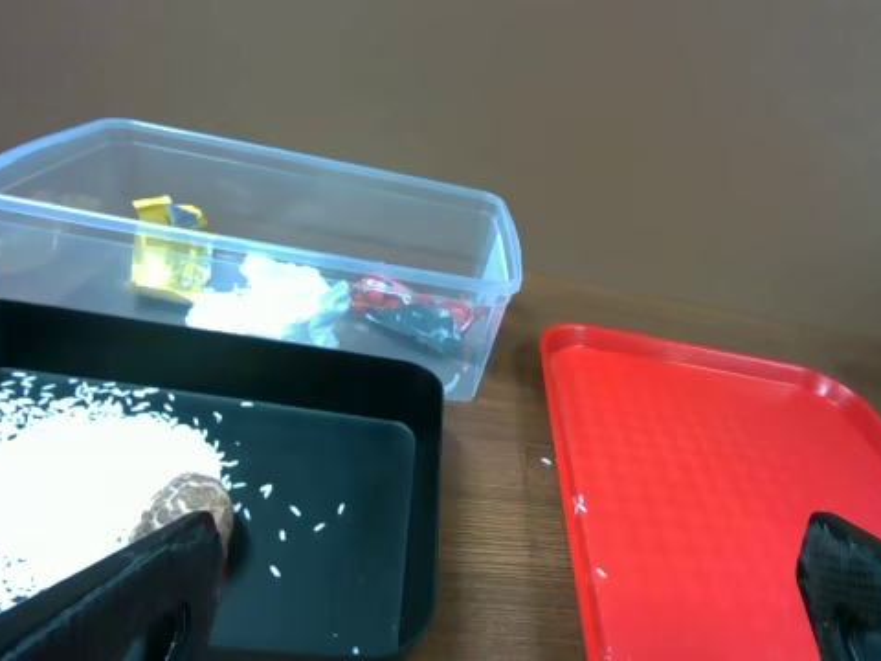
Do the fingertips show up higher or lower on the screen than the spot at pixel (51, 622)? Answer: higher
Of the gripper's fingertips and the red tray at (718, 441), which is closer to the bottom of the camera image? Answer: the gripper's fingertips
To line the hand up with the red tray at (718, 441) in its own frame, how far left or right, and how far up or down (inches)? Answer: 5.9 to the right, 7.7 down
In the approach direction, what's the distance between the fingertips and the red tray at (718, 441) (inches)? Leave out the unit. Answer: 11.4
